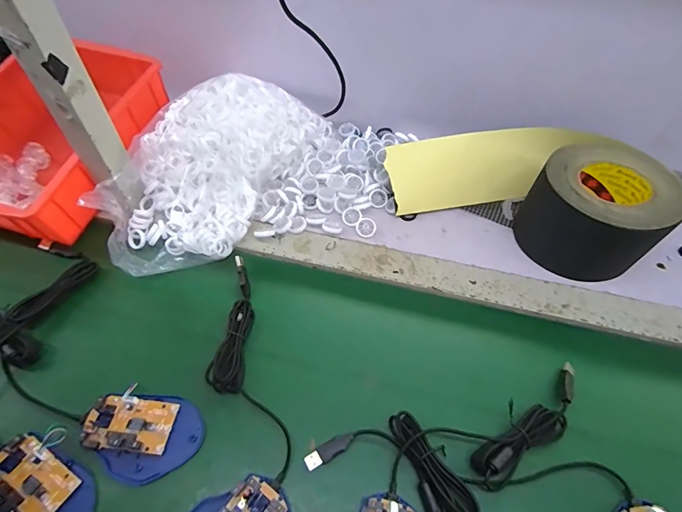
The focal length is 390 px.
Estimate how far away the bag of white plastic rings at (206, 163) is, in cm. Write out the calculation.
Edges: (282, 88), (116, 266)
Actual span ≈ 32.6 cm
Apparent span = √((282 - 116)² + (266 - 88)²) = 243 px
Distance = focal length · actual span / apparent span = 390 · 32.6 / 243 = 52.3 cm
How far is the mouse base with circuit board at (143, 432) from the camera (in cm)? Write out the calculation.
Edges: (80, 434), (205, 434)
Actual span ≈ 11.4 cm
Apparent span = 205 - 80 = 125 px
Distance = focal length · actual span / apparent span = 390 · 11.4 / 125 = 35.6 cm
